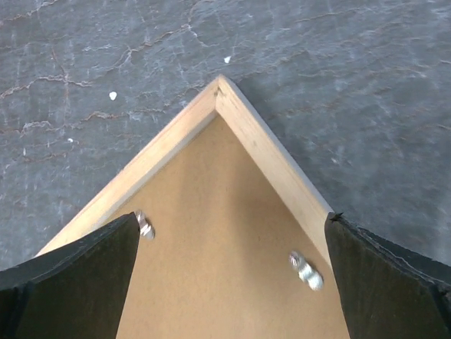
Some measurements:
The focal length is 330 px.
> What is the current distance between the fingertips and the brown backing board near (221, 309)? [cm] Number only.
8.5
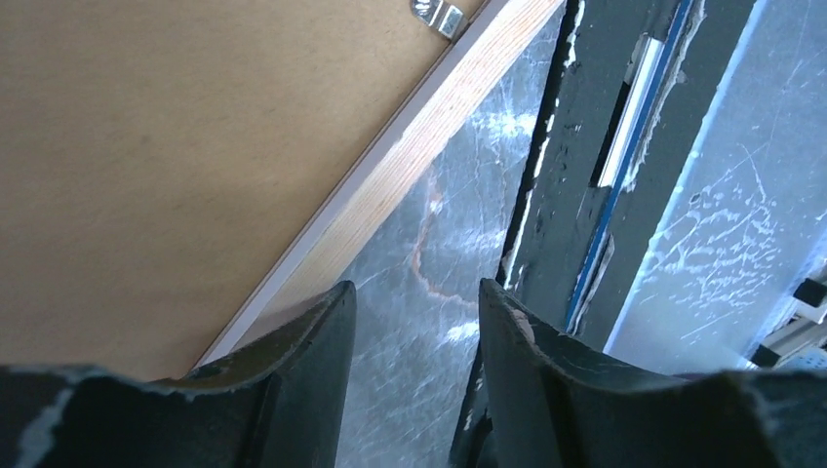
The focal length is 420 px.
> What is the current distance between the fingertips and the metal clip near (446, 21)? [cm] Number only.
8.8
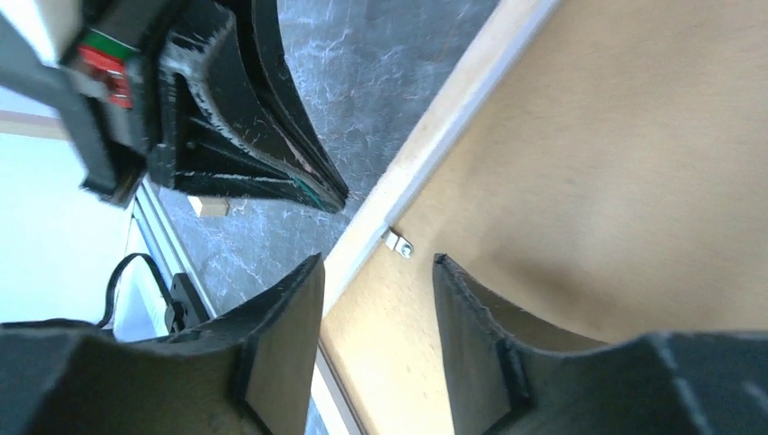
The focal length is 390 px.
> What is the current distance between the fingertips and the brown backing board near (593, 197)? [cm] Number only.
7.9
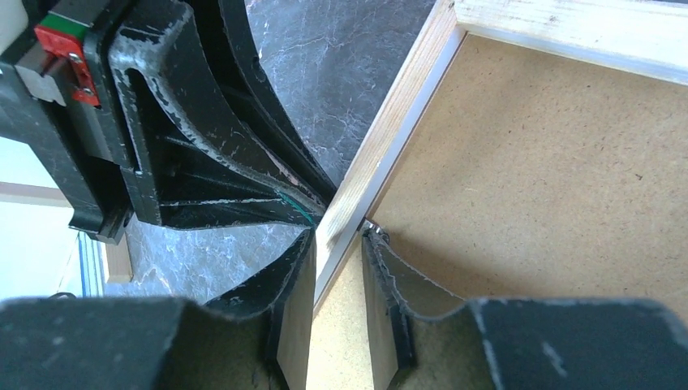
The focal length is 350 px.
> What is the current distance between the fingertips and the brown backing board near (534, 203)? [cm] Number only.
7.5
